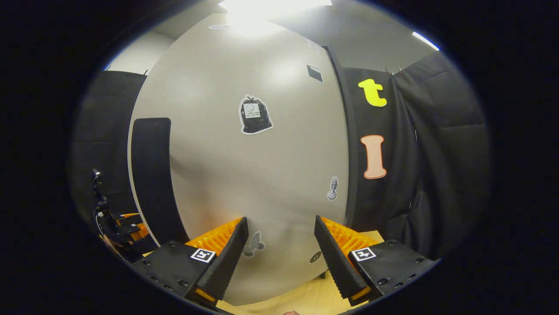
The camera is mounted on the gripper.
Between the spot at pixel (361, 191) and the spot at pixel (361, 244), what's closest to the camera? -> The spot at pixel (361, 244) is closer to the camera.
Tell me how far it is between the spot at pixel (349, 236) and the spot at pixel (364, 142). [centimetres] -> My estimate is 74.7 centimetres.
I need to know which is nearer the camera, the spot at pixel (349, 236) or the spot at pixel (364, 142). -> The spot at pixel (349, 236) is nearer.
